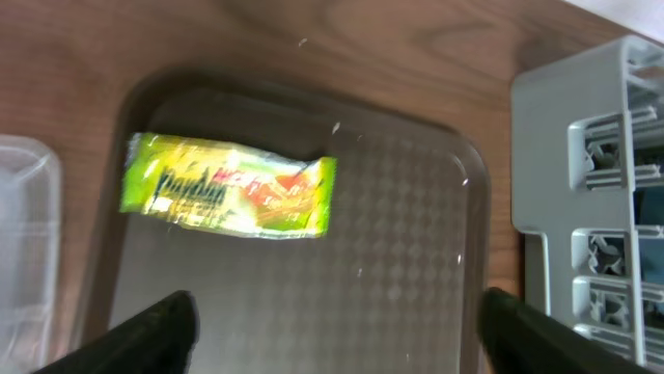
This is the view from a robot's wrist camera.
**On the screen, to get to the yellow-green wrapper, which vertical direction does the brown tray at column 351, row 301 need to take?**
up

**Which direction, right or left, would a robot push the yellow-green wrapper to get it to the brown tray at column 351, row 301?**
right

